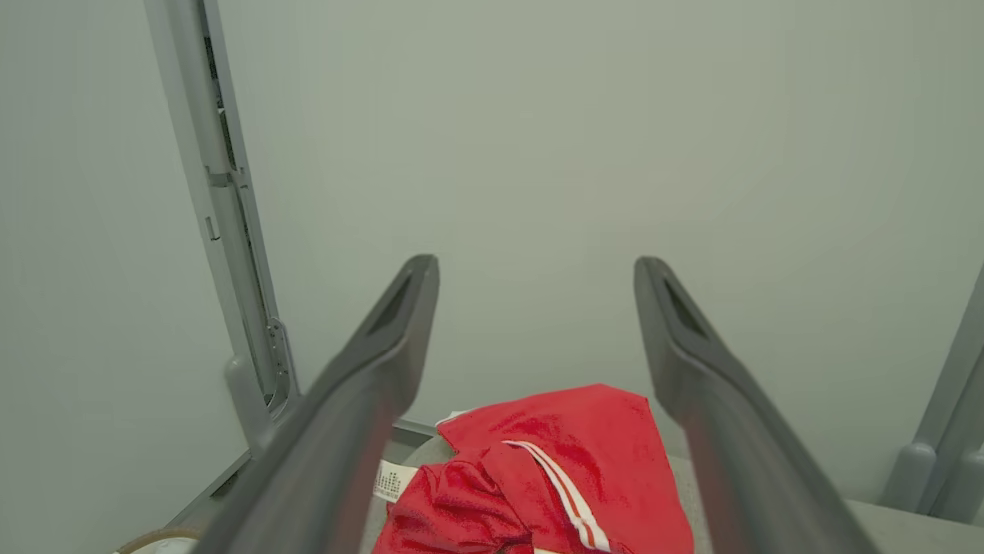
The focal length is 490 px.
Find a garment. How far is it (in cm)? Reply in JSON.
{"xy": [553, 490], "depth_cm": 32.3}
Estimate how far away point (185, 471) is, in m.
0.658
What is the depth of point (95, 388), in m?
0.538
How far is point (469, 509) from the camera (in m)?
0.318
